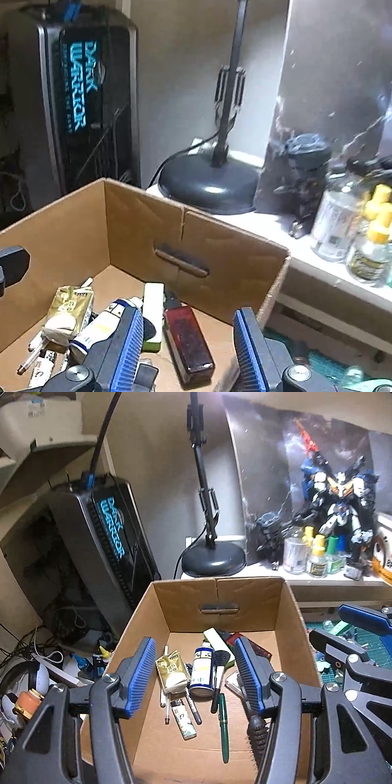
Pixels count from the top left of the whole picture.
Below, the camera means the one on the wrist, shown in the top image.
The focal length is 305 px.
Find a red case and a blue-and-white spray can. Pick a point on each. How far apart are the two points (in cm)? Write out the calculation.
Red case: at (189, 342), depth ≈ 34.0 cm
Blue-and-white spray can: at (98, 329), depth ≈ 33.1 cm
Difference across the image ≈ 10.6 cm
Depth difference = 34.0 − 33.1 = 0.9 cm
Distance = √(difference across the image² + depth difference²) = √(10.6² + 0.9²) = 10.6 cm
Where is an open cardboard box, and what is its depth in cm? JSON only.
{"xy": [218, 238], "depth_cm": 34.6}
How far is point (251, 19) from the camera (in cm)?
36.4
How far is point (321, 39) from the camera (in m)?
0.27
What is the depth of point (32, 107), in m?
0.34
